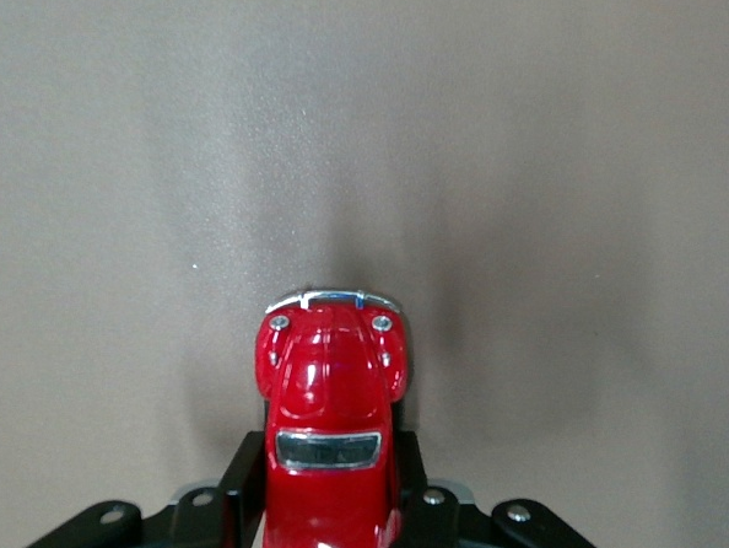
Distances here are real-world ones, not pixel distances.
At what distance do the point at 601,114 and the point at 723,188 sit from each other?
0.05 meters

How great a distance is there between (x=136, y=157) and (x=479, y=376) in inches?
5.27

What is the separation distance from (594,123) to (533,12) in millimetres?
39

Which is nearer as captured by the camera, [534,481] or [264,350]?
[264,350]

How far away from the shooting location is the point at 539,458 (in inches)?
6.55

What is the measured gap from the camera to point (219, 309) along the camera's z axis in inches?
6.21

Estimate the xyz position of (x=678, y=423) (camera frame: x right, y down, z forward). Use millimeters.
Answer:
(110, 52, 166)

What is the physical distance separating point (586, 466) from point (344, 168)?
133mm

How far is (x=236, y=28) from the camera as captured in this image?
14.7 centimetres

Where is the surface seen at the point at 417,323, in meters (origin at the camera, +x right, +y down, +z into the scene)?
(0.018, 0.017, 0.160)

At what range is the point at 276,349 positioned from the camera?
0.14 metres

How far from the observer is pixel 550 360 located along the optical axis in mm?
162

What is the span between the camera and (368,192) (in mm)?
154

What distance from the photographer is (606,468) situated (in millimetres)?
167

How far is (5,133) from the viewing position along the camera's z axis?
14.9 centimetres

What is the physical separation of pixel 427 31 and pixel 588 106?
0.06 m

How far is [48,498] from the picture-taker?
16.5 cm

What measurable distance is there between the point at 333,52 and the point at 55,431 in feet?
0.52

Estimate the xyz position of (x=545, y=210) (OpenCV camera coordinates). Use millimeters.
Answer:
(59, -21, 156)
